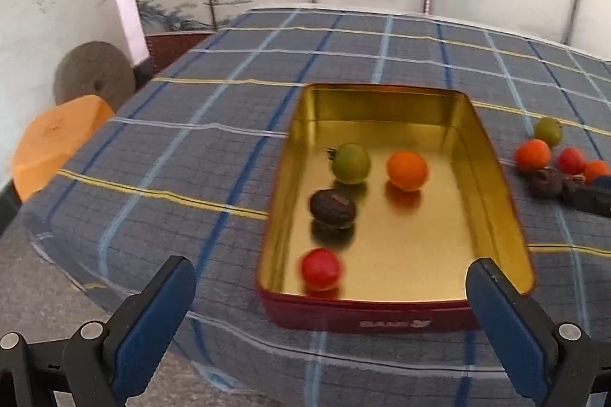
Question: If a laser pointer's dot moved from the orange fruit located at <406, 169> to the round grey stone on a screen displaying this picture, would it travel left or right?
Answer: left

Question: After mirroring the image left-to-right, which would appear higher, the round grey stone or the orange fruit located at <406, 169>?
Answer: the round grey stone

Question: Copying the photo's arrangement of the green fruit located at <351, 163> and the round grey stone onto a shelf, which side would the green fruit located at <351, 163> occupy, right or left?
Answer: right

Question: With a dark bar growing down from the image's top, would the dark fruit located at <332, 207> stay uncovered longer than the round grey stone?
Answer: yes

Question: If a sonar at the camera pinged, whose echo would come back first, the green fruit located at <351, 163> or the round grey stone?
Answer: the green fruit

